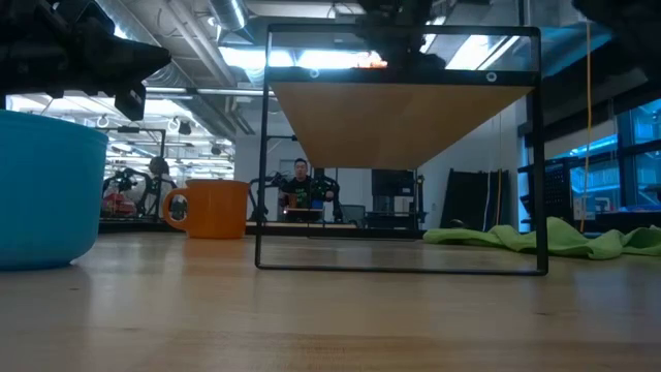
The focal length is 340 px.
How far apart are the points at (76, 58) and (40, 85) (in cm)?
6.2
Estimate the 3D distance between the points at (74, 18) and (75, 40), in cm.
5.3
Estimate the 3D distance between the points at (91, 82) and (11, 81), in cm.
7.4
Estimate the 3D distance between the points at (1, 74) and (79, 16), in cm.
10.3
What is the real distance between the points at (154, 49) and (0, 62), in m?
0.156
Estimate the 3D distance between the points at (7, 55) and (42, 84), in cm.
3.8
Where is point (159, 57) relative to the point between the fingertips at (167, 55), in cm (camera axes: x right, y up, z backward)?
-0.5, -0.6, 0.9
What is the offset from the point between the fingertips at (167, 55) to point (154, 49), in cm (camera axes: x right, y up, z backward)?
-1.1, 0.4, 0.8
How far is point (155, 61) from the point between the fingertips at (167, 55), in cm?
1.6
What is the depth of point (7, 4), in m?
0.373
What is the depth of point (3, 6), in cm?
37.0
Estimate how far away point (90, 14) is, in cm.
39.8
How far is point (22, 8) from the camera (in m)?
0.294
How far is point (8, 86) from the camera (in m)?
0.375
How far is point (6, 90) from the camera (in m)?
0.382
